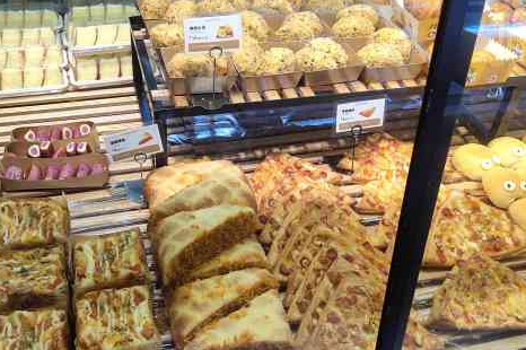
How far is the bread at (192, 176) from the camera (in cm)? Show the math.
Endpoints: (145, 193), (242, 170)
Real size: about 16.7 cm
Size in the image = sqrt((242 - 145)^2 + (193 - 170)^2) = 100 px
Focal length: about 570 px
Depth = focal length * real size / size in the image = 570 * 16.7 / 100 = 95.2 cm
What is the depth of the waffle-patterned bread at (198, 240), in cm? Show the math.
Endpoints: (159, 275), (256, 214)
Real size: about 17.6 cm
Size in the image = sqrt((256 - 159)^2 + (275 - 214)^2) = 115 px
Depth = focal length * real size / size in the image = 570 * 17.6 / 115 = 87.2 cm
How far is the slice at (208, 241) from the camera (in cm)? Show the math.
Endpoints: (158, 269), (252, 209)
Real size: about 17.1 cm
Size in the image = sqrt((252 - 158)^2 + (269 - 209)^2) = 112 px
Depth = focal length * real size / size in the image = 570 * 17.1 / 112 = 87.0 cm
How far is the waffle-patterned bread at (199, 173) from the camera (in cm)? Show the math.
Endpoints: (145, 191), (240, 168)
Real size: about 16.5 cm
Size in the image = sqrt((240 - 145)^2 + (191 - 168)^2) = 98 px
Depth = focal length * real size / size in the image = 570 * 16.5 / 98 = 96.0 cm
